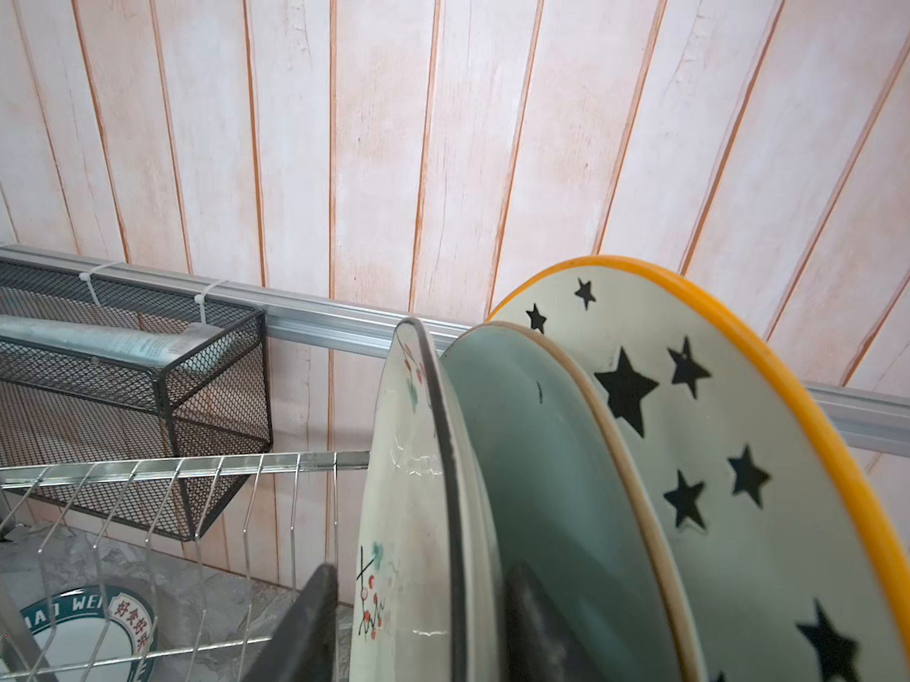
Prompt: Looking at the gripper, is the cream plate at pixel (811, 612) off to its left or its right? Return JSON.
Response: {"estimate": "right"}

